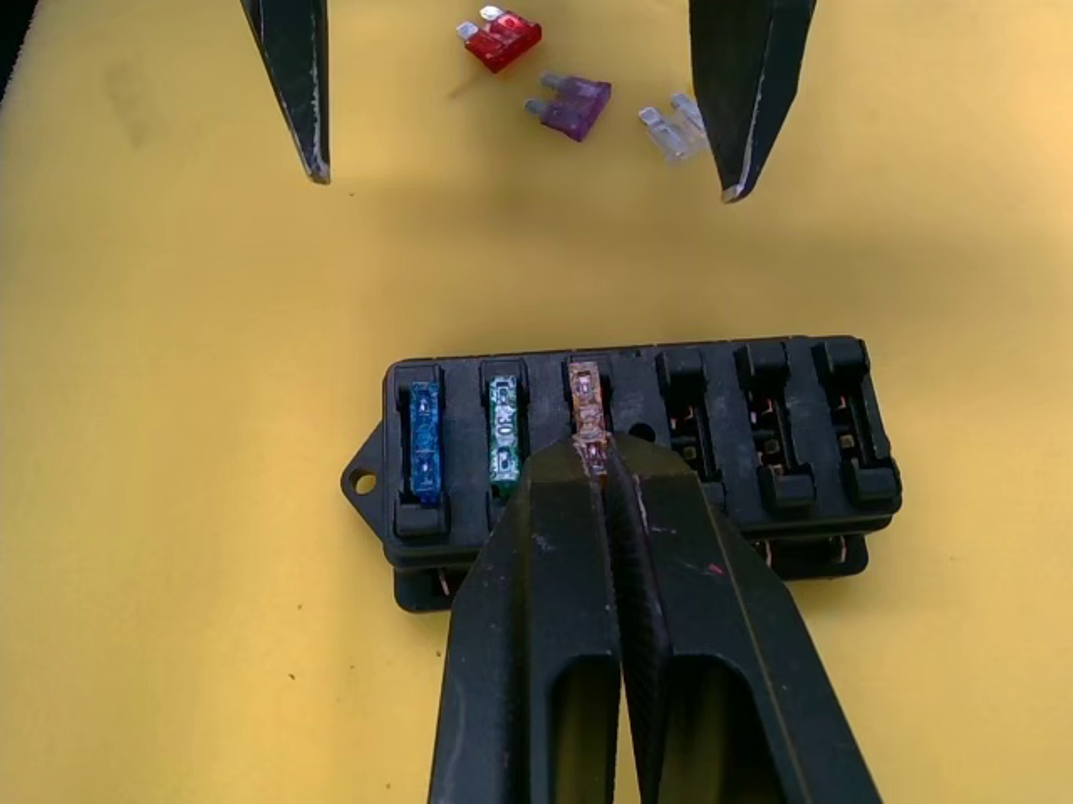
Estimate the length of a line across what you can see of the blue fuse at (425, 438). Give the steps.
Actual span ≈ 2.2 cm
Edge pixels: (425, 382), (425, 503)
Span in pixels = 503 − 382 = 121 px
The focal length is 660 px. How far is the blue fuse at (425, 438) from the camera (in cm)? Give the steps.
Distance from the camera = focal length × actual span ÷ span in pixels = 660 × 2.2 ÷ 121 = 12.0 cm
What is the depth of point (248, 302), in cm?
15.1
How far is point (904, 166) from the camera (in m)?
0.171
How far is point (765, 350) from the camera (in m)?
0.118
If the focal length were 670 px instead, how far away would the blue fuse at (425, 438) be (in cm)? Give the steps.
Distance from the camera = focal length × actual span ÷ span in pixels = 670 × 2.2 ÷ 121 = 12.2 cm
